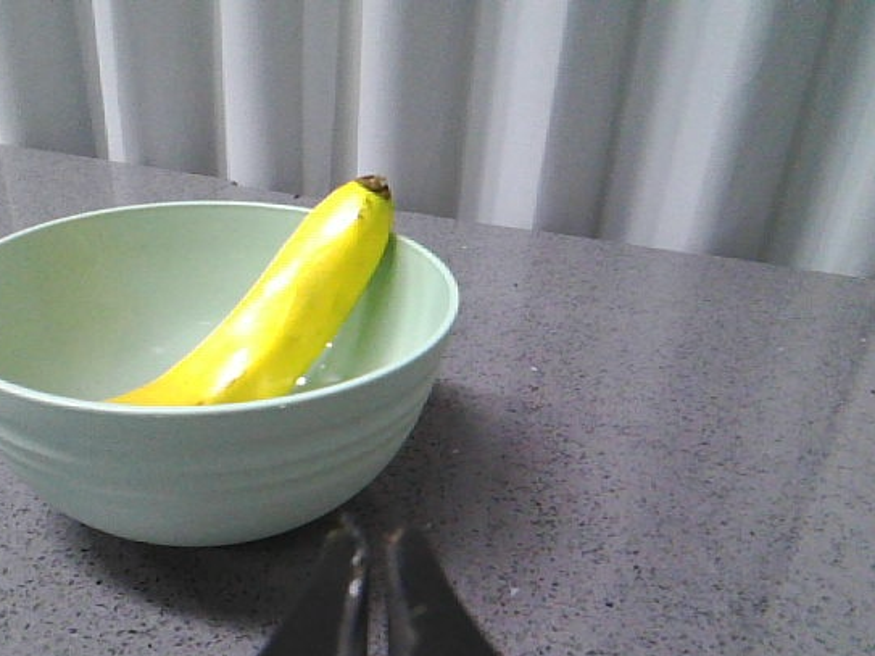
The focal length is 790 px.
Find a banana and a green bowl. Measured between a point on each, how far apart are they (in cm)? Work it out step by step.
Banana: pixel (253, 358), depth ~ 33.5 cm
Green bowl: pixel (78, 307), depth ~ 36.8 cm
Offset in the image plane ~ 8.9 cm
Depth offset = 36.8 - 33.5 = 3.3 cm
Total distance = sqrt(offset in the image plane**2 + depth offset**2) = sqrt(8.9**2 + 3.3**2) = 9.5 cm
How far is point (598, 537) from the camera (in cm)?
32.9
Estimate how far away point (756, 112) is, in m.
0.590
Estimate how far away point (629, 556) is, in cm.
32.0
